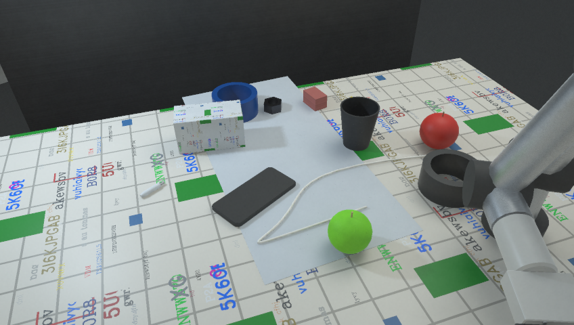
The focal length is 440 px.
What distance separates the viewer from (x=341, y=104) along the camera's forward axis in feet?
2.776

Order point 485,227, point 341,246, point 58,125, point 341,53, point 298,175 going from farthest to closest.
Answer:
point 341,53 → point 58,125 → point 298,175 → point 485,227 → point 341,246

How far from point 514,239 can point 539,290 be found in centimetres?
6.7

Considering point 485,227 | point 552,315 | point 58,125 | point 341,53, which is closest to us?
point 552,315

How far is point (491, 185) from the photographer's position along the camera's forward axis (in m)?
0.600

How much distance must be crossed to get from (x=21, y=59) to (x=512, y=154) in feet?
3.583

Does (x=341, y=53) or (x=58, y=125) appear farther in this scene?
(x=341, y=53)

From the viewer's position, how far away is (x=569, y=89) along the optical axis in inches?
18.64

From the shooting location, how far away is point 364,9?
4.226 feet

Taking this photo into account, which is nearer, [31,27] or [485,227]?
[485,227]

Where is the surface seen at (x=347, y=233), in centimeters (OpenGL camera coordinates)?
(8.7, -10.3, -63.2)

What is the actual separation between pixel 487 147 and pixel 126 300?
2.347 feet

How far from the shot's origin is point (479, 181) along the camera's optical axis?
60.2 cm

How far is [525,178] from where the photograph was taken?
1.856ft

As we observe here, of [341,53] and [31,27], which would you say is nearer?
[31,27]

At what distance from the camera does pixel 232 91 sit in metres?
1.000

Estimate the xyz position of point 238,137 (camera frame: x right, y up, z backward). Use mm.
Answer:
(-96, 50, -869)

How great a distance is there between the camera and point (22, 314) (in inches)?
23.39

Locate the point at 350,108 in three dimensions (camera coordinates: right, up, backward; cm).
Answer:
(12.8, 10.8, -87.7)

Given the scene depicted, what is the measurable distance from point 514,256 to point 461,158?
0.285 metres

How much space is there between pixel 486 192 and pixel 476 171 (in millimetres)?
31

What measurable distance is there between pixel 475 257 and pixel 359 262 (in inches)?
6.94

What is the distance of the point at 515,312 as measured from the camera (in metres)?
0.489
